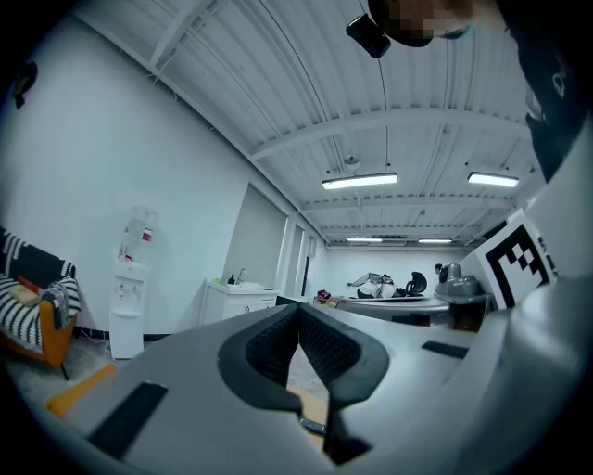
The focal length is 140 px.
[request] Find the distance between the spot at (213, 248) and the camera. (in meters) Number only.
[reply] 1.64
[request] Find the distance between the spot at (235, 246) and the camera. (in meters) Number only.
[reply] 2.05
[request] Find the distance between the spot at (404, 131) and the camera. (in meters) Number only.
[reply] 1.23
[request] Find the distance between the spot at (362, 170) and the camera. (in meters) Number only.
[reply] 2.07
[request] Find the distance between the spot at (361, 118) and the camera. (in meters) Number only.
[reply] 1.16
